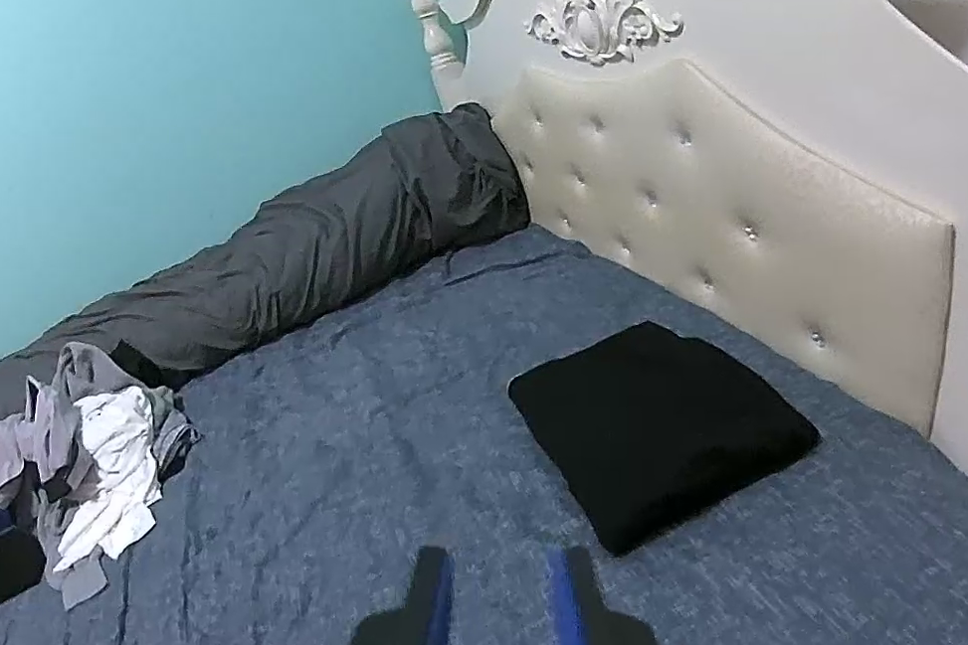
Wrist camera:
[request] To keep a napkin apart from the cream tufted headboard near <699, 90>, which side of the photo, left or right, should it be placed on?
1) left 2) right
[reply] 1)
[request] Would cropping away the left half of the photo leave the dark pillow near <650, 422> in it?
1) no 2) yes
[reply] 2)
